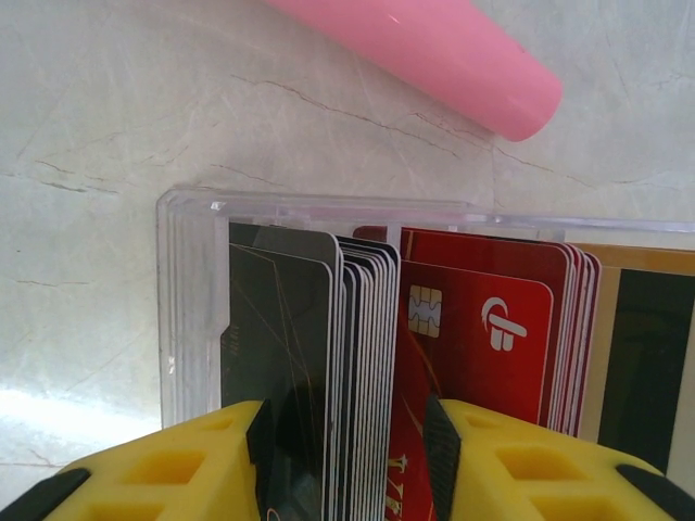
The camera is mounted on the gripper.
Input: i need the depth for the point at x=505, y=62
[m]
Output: Around 0.113 m.
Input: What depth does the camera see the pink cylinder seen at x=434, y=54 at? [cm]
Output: Around 10.9 cm.
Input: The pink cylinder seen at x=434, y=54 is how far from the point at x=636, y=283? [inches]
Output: Around 2.8 in.
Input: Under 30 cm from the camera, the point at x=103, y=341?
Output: Yes.
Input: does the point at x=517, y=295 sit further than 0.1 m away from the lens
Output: No.
